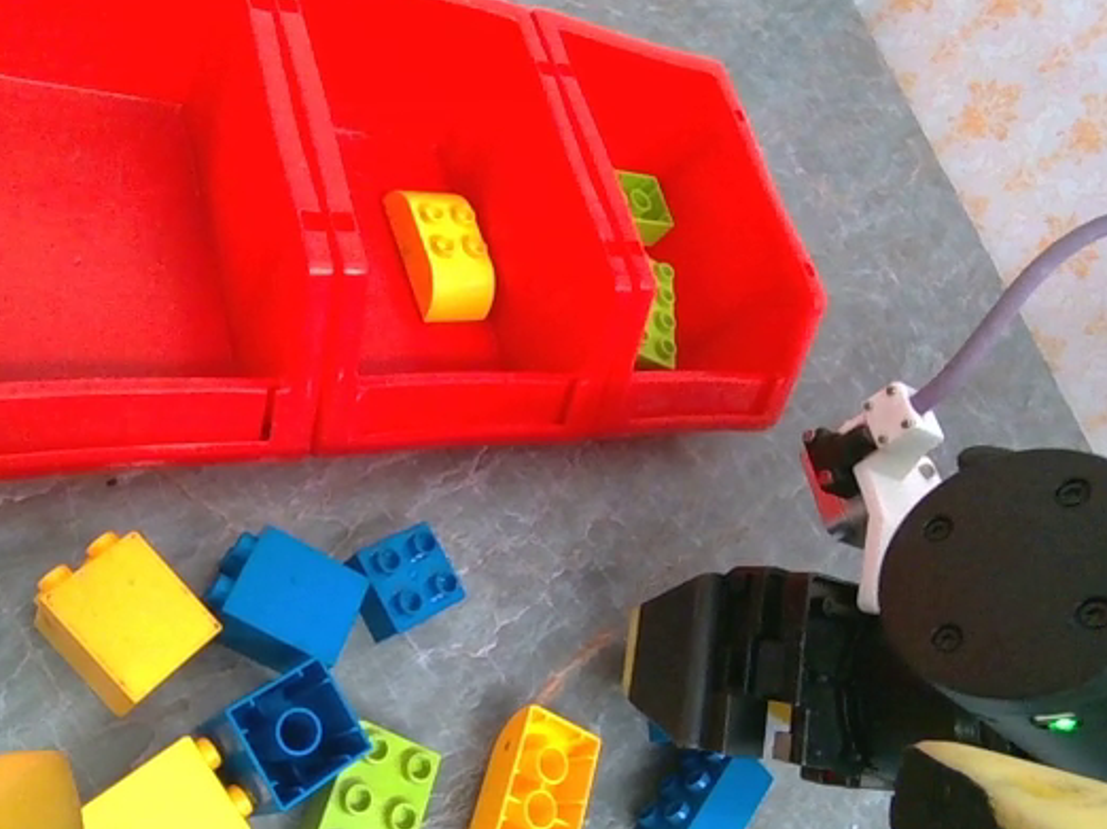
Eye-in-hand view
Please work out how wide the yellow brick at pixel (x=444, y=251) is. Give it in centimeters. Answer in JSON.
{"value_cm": 3.5}
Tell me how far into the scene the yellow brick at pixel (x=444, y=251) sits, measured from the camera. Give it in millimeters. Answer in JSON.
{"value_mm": 353}
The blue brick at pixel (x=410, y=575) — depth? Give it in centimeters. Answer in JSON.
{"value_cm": 29.4}
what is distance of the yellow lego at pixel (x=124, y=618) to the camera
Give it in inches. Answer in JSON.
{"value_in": 9.1}
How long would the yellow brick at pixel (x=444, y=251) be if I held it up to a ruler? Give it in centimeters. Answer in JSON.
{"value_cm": 5.7}
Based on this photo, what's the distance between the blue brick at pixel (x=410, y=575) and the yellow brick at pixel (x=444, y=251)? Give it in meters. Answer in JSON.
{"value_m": 0.143}
